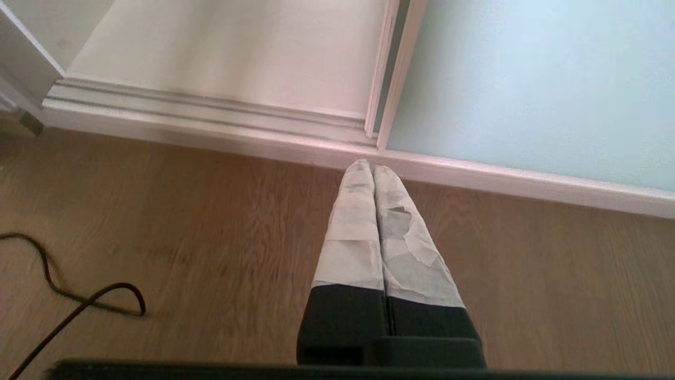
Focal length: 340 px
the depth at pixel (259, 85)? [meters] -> Estimated at 0.745 m.
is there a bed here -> no
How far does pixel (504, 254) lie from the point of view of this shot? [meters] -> About 0.688 m.
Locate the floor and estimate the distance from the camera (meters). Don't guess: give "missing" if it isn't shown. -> (211, 237), 0.655 m
